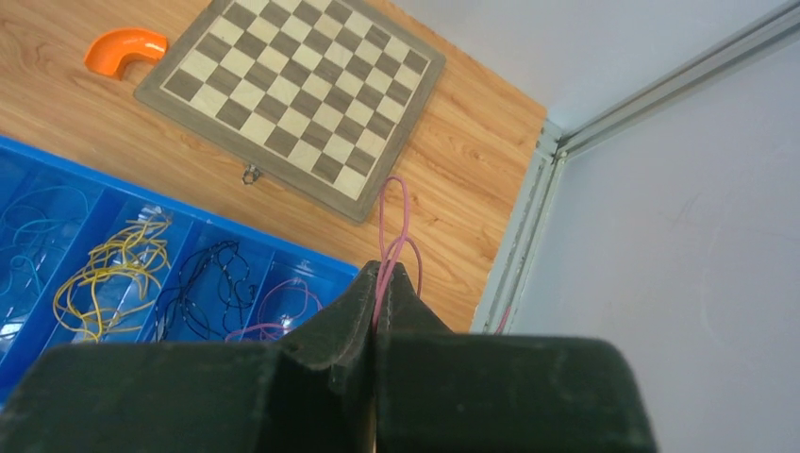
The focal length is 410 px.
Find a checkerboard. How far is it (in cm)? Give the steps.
Location: (295, 79)
Endpoints: (195, 23), (407, 137)
Size in the image = √((407 − 195)² + (137 − 23)²) = 241 px
Physical size ≈ 28.7 cm
Distance = focal length × physical size / size in the image = 410 × 28.7 / 241 = 48.8 cm
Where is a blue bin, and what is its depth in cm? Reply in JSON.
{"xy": [51, 189], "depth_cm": 39.9}
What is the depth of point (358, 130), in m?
0.514
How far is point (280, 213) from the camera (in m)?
0.482
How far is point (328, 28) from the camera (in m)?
0.533
